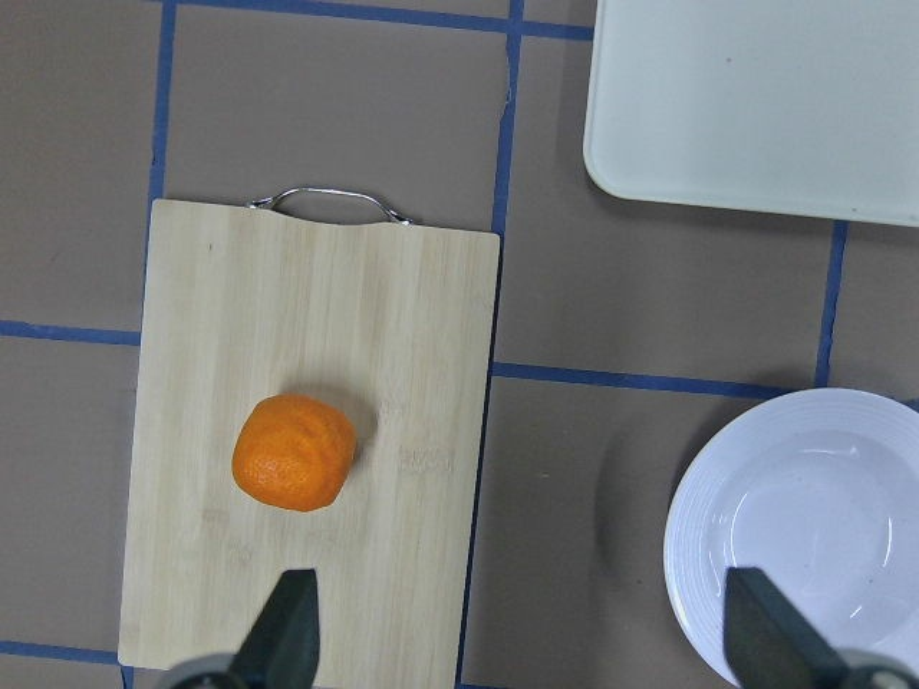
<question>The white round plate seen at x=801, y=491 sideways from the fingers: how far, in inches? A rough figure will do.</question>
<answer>9 in to the right, approximately.</answer>
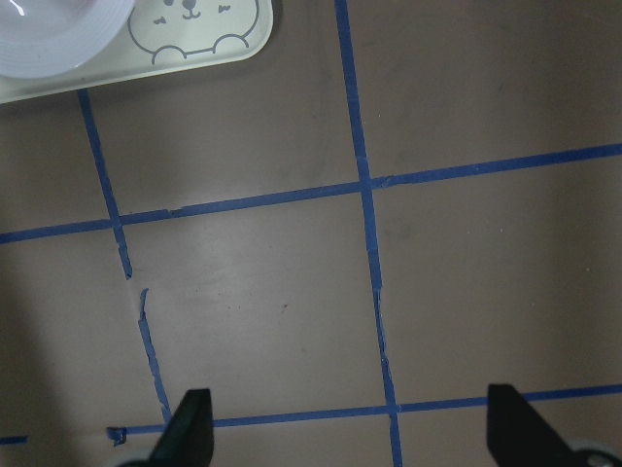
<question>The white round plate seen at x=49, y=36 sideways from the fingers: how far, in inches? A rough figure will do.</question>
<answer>10 in to the left, approximately.</answer>
